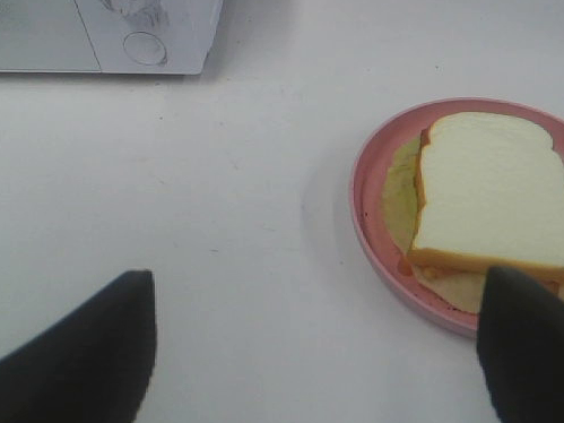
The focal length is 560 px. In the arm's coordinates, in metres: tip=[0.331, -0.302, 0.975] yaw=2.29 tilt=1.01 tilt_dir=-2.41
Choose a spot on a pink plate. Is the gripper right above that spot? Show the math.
Pink plate: pixel (374, 230)
Going straight down, the gripper lands: below the image
Error right in the image ≈ 0.045 m
Error up in the image ≈ 0.157 m
Image right, in the arm's axes = (cos(yaw), sin(yaw)) = (cos(2.29), sin(2.29)) = (-0.659, 0.752)
Image up, in the arm's axes = (-sin(yaw), cos(yaw)) = (-0.752, -0.659)
Move = error right × image right + error up × image up = 0.045 × (-0.659, 0.752) + 0.157 × (-0.752, -0.659) = (-0.148, -0.070) m
Target = tip + move = (0.331, -0.302) + (-0.148, -0.070) = (0.183, -0.372) m
Length of the move = √((-0.148)² + (-0.070)²) = 0.164 m
Lined up (within 0.02 m)? 0.164 ≥ 0.02, so no
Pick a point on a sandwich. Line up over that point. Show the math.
Sandwich: pixel (500, 190)
Going straight down, the gripper lands: below the image
Error right in the image ≈ 0.127 m
Error up in the image ≈ 0.166 m
Image right, in the arm's axes = (cos(yaw), sin(yaw)) = (cos(2.29), sin(2.29)) = (-0.659, 0.752)
Image up, in the arm's axes = (-sin(yaw), cos(yaw)) = (-0.752, -0.659)
Move = error right × image right + error up × image up = 0.127 × (-0.659, 0.752) + 0.166 × (-0.752, -0.659) = (-0.209, -0.014) m
Target = tip + move = (0.331, -0.302) + (-0.209, -0.014) = (0.122, -0.316) m
Length of the move = √((-0.209)² + (-0.014)²) = 0.209 m
Lined up before the move (within 0.02 m)? 0.209 ≥ 0.02, so no
